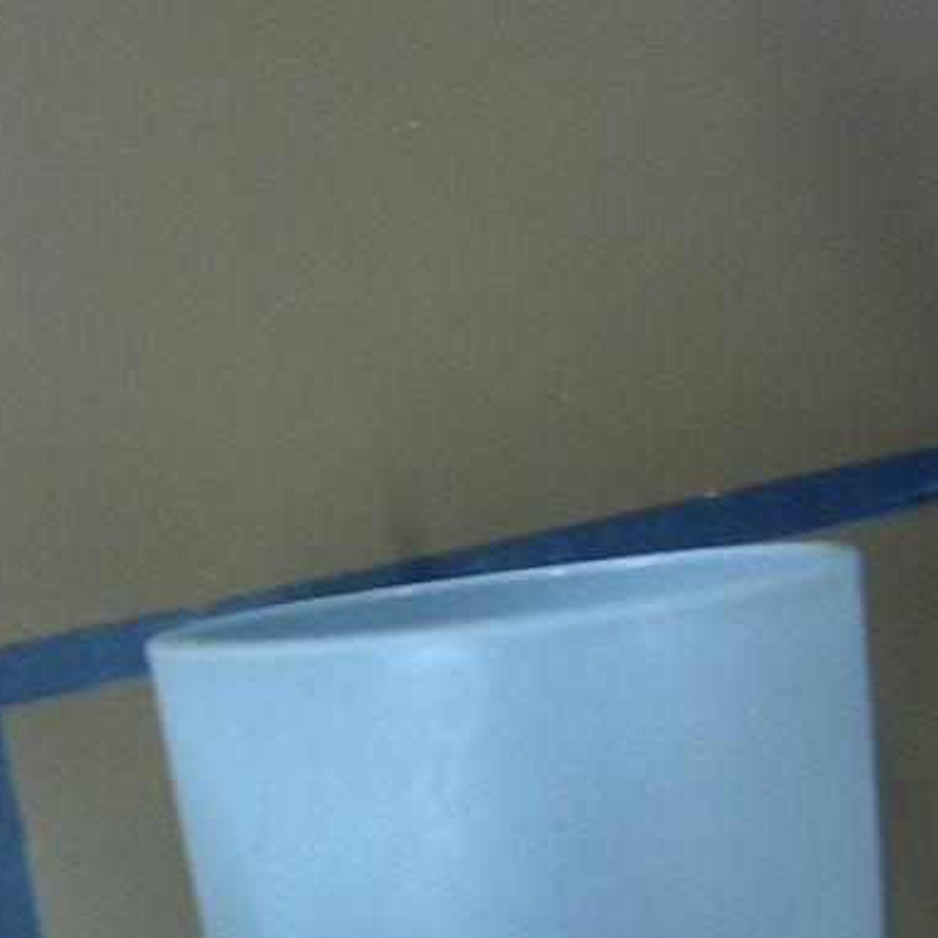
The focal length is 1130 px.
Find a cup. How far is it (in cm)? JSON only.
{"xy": [534, 827], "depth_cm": 9.7}
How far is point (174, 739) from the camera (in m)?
0.111
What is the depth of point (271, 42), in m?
0.196
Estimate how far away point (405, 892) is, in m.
0.100
